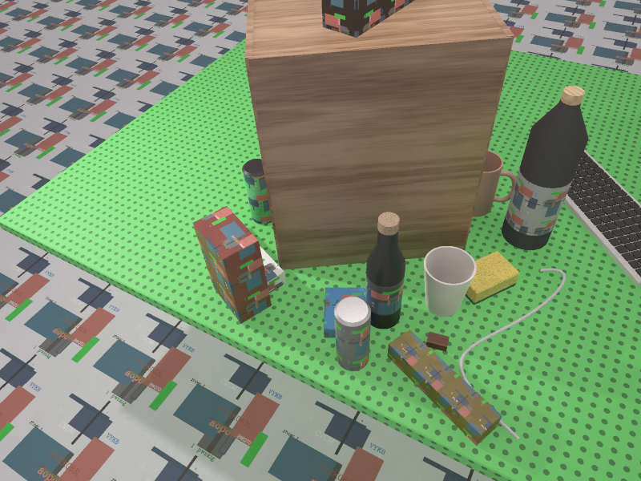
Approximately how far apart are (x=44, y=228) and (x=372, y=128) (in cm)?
74.8

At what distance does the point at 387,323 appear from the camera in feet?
2.812

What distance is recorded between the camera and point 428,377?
0.762 meters

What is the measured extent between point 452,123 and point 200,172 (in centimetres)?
63.5

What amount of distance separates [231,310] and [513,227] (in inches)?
21.22

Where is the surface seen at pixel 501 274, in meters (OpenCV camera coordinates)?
(0.315, 0.059, 0.892)

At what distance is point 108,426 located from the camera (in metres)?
1.649

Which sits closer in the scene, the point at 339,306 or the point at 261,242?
the point at 339,306

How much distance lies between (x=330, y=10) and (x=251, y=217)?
0.481 metres

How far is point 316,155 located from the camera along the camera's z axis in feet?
2.567

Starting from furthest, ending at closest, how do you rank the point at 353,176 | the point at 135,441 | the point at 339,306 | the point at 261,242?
the point at 135,441, the point at 261,242, the point at 353,176, the point at 339,306

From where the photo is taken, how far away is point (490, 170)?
1026 millimetres

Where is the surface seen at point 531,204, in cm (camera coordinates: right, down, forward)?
(36.9, -6.2, 89.7)

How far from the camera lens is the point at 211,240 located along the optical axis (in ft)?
2.611

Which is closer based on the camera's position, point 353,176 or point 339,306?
point 339,306

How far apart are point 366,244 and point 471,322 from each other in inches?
8.91

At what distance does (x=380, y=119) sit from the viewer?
0.743 metres

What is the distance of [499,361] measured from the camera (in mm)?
816

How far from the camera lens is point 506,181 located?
1.109m

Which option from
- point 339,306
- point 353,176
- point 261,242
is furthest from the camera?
point 261,242

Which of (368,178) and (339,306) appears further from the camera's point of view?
(368,178)

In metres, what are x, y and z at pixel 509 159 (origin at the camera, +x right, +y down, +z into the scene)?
(0.428, -0.182, 1.159)

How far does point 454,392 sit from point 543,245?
15.21 inches
